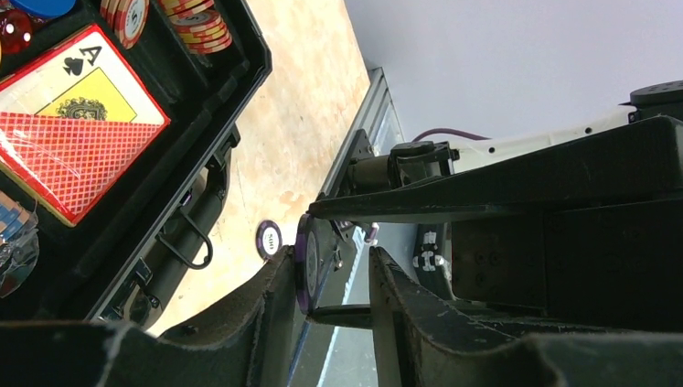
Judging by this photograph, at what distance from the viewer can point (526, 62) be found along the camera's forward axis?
711mm

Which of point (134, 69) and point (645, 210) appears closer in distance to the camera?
point (645, 210)

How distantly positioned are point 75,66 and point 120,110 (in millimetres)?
29

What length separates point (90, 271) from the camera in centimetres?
17.9

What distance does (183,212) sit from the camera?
0.256 m

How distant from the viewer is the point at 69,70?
0.634 feet

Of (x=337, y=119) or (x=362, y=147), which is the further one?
(x=362, y=147)

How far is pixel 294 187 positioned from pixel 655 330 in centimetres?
35.3

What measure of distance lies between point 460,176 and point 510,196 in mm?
18

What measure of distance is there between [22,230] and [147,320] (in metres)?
0.094

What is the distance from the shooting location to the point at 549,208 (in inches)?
5.41

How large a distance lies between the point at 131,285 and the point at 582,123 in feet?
1.604

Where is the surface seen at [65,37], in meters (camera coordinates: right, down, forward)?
(-0.144, -0.082, 0.203)

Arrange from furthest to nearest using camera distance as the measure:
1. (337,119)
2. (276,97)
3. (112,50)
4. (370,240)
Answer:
(370,240) > (337,119) > (276,97) > (112,50)

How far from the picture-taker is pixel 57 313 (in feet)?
0.539

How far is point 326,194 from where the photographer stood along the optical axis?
0.507m

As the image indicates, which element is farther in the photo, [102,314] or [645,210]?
[102,314]

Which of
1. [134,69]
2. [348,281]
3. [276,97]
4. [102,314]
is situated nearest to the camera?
[102,314]

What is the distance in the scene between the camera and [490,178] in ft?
0.459

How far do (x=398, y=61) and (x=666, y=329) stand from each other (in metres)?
0.718

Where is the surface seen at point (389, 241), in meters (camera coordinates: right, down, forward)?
(0.083, 0.083, 0.693)

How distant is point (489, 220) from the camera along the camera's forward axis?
0.575 ft

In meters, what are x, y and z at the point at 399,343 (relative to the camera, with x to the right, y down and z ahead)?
(0.012, 0.030, 0.079)
